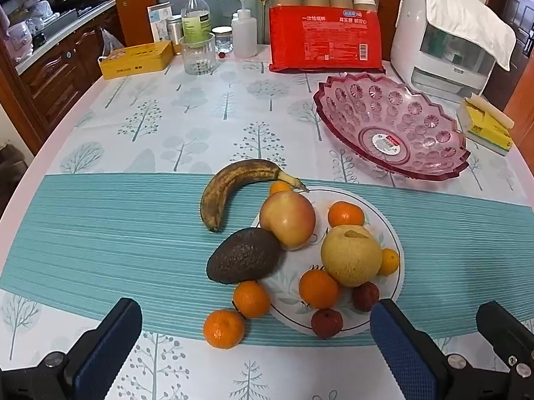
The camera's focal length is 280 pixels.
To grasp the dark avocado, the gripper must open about 2.1 in.
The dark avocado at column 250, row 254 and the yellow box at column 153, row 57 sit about 22.5 in from each other.
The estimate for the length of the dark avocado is 3.2 in.
